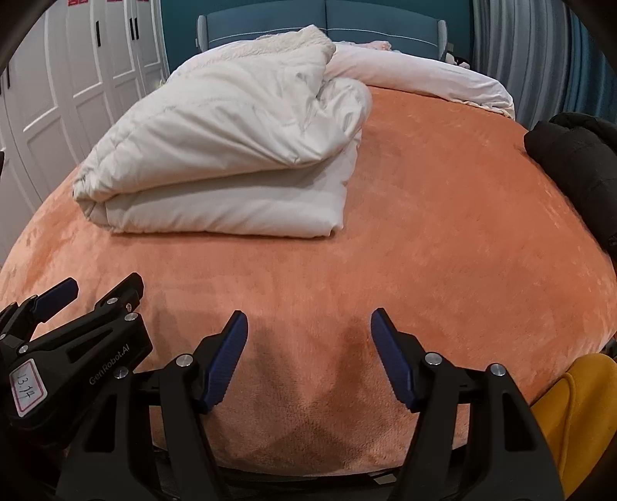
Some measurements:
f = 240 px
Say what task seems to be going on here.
Folding a duvet

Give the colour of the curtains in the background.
Blue-grey

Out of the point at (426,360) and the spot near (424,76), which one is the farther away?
The spot near (424,76), by depth.

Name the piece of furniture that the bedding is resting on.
A bed

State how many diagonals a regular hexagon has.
A regular hexagon has nine diagonals.

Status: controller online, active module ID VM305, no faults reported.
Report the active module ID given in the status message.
VM305

